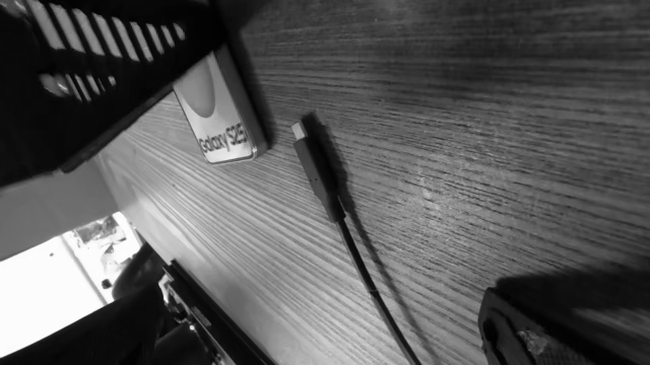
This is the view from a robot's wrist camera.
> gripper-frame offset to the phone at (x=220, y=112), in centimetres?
Left: 4.7 centimetres, up: 3.8 centimetres, forward: 7.7 centimetres
